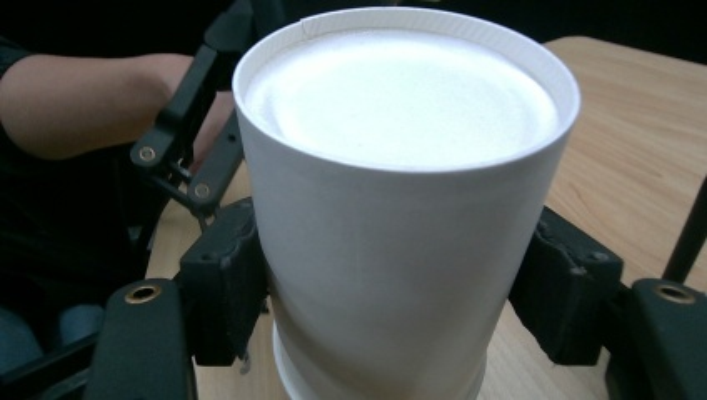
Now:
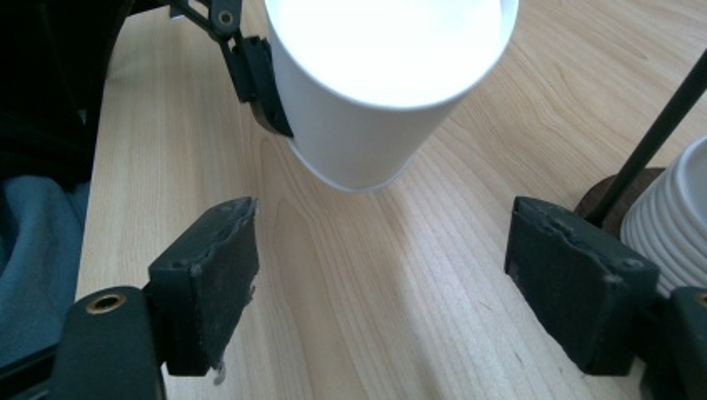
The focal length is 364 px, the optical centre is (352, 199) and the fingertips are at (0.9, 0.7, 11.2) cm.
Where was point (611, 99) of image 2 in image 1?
[633, 217]
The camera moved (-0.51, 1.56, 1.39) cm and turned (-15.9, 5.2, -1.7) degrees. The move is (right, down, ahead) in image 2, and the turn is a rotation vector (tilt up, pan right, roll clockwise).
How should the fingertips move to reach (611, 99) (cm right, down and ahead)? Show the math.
Same point in image 1: (633, 217)
Lens distortion: small, but the parallax is too slight for a reliable depth
Depth by eye ~ 24.5 cm
Right of the camera ~ 17.6 cm
Down from the camera ~ -6.9 cm
Offset = (right, down, depth) - fingertips = (17.6, -6.9, 24.5) - (0.9, 0.7, 11.2) = (16.7, -7.6, 13.3) cm
Between the fingers? no
